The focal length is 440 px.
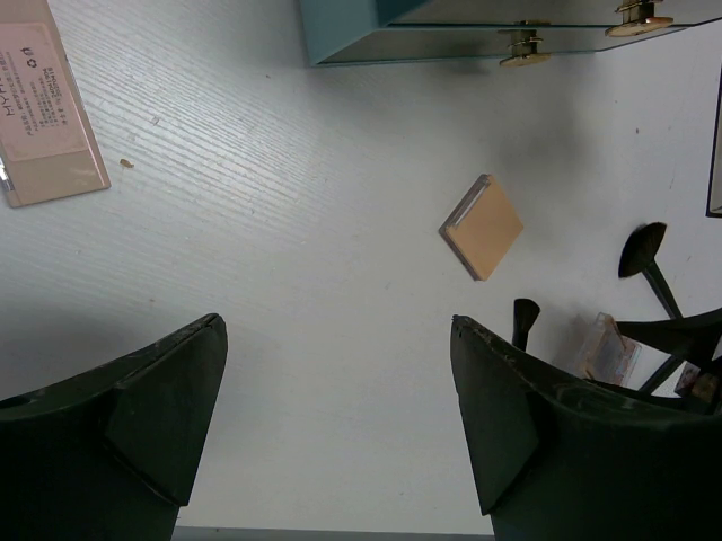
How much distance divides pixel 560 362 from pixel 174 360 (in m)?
0.477

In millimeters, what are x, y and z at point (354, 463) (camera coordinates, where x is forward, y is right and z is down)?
(363, 2, 156)

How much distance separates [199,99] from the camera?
260 mm

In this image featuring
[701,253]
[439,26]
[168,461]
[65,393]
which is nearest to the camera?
[65,393]

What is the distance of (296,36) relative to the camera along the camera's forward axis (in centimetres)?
28.4

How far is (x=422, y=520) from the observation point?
0.416 m

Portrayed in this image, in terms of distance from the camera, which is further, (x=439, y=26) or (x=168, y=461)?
(x=439, y=26)

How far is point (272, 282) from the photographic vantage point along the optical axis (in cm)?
30.2

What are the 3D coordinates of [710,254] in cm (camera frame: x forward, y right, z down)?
(65.0, 53.1, -3.1)

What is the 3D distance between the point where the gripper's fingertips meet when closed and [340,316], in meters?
0.185

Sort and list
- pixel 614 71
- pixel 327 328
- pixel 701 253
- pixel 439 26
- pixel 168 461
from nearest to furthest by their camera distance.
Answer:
pixel 168 461, pixel 439 26, pixel 327 328, pixel 614 71, pixel 701 253

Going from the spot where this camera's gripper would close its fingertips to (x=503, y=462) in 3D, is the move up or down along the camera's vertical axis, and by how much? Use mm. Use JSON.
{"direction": "down", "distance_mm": 24}

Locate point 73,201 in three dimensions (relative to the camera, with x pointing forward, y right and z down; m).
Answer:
(0.236, -0.150, -0.040)

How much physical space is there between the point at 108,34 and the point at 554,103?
0.376 m

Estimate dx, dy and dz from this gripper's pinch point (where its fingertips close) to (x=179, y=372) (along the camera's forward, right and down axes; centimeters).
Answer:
(-3.8, -3.8, 0.8)

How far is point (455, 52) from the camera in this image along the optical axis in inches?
12.69

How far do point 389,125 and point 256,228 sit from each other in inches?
5.04

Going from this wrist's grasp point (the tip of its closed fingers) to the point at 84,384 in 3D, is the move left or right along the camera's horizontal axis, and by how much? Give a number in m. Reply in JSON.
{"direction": "left", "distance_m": 0.047}

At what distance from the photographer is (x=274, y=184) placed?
292 mm

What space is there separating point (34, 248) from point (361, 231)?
0.663 feet

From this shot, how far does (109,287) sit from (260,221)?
0.097 metres

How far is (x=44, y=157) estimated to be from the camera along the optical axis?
22.0 centimetres

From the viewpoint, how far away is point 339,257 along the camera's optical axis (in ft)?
1.067

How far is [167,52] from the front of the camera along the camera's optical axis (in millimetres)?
247

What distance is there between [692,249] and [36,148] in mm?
751

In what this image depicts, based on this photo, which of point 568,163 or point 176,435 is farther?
point 568,163
